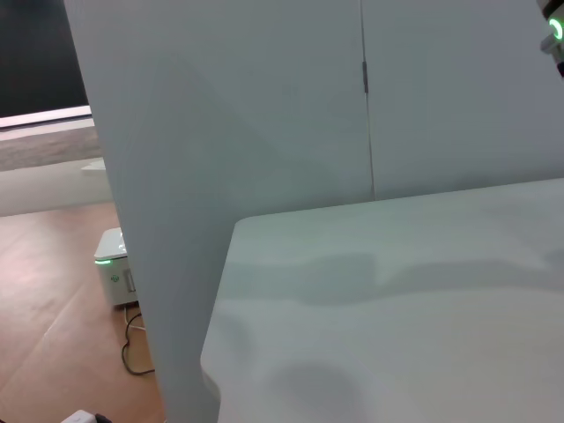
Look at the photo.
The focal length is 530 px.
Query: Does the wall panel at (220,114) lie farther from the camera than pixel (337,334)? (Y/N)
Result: Y
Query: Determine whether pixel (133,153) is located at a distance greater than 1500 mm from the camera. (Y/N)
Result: N
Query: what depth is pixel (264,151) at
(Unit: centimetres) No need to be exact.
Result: 75 cm
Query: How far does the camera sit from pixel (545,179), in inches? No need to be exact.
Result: 32 in
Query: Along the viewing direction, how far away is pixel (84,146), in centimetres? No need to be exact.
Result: 414 cm
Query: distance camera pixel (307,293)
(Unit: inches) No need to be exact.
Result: 21 in
